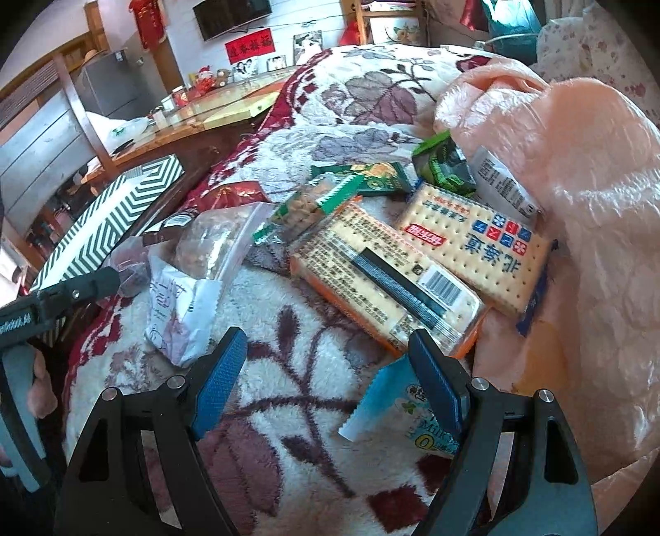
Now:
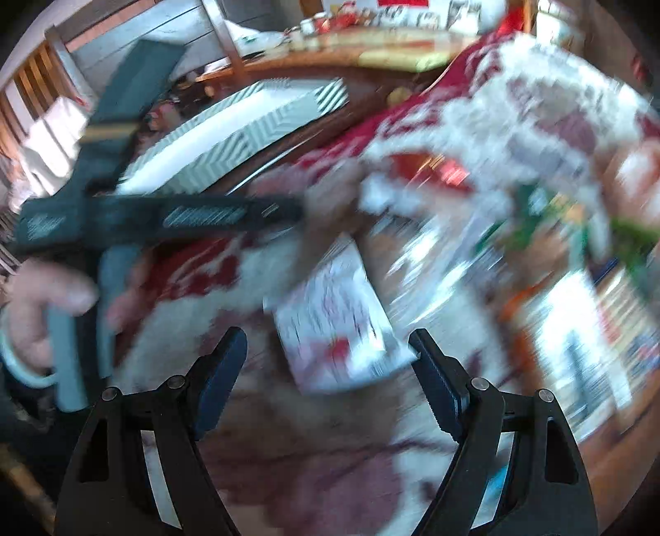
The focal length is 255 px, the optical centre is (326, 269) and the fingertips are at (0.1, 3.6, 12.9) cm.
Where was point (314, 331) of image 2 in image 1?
[163, 320]
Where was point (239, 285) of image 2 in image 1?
[123, 333]
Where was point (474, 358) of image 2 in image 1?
[287, 313]
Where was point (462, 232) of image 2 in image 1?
[244, 226]
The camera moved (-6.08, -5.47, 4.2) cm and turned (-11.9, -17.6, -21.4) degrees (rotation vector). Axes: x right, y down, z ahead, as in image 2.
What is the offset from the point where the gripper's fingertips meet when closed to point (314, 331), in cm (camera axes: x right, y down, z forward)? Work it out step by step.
In image 1: (163, 320)
Lens distortion: noticeable, but triangulation still works here
Without the rotation = (163, 320) rotated by (11.9, 17.6, 21.4) degrees = (259, 223)
Shift in y = 223 − 331 = -108 px
Pixels from centre = 223 − 269 = -46 px
Depth = (focal length × move down − pixels from centre × move ahead) ÷ shift = (255 × (-5.47) − (-46) × 4.2) ÷ (-108) = (-1394.85 − (-193.2)) ÷ (-108) = -1201.65 ÷ (-108) = 11.1 cm
Right of the camera = (x − centre x) × depth ÷ focal length = (314 − 326) × 11.1 ÷ 255 = -0.5 cm
Down from the camera = (y − centre y) × depth ÷ focal length = (331 − 269) × 11.1 ÷ 255 = 2.7 cm
Offset = (right, down, depth) − fingertips = (-0.5, 2.7, 11.1) − (0.1, 3.6, 12.9) = (-0.6, -0.9, -1.8) cm
Is that point where the fingertips would close? maybe
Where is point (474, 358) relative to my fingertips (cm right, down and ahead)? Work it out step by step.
In image 1: (287, 313)
Lens distortion: too large to triangulate
Depth ≈ 11.8 cm
Right of the camera ≈ 8.2 cm
Down from the camera ≈ 4.9 cm
Offset = (right, down, depth) − fingertips = (8.2, 4.9, 11.8) − (0.1, 3.6, 12.9) = (8.1, 1.3, -1.1) cm
Is that point where the fingertips would close? no
